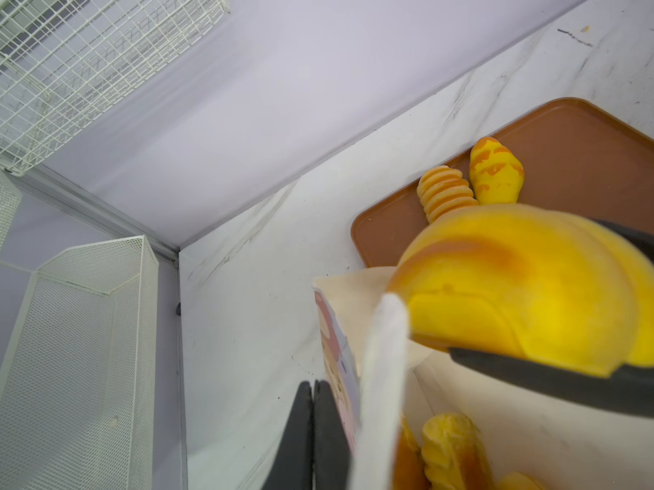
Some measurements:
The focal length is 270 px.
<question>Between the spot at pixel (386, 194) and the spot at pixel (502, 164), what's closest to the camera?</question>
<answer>The spot at pixel (502, 164).</answer>
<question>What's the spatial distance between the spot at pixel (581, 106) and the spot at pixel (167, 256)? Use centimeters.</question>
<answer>Around 78.5 centimeters.</answer>
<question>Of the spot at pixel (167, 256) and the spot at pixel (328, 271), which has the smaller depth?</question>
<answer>The spot at pixel (328, 271).</answer>
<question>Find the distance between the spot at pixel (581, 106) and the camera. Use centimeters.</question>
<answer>Around 41.1 centimeters.</answer>
